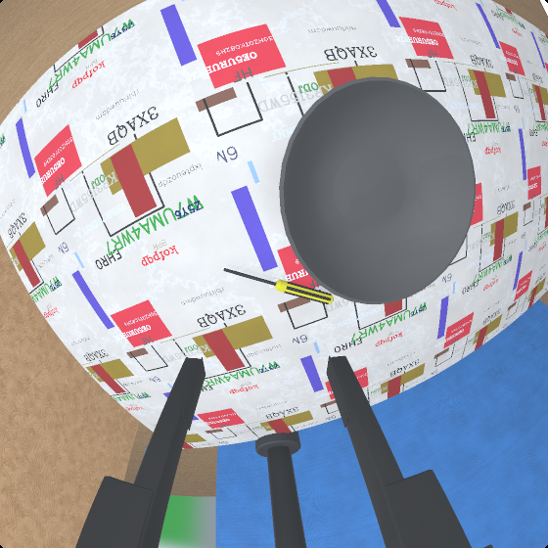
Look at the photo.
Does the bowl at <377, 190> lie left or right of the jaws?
Right
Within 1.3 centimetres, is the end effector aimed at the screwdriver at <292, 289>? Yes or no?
No
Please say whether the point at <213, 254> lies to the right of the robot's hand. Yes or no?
No
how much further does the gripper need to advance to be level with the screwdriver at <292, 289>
111 millimetres
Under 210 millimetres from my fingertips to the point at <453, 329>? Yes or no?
No
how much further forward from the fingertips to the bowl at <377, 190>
109 millimetres
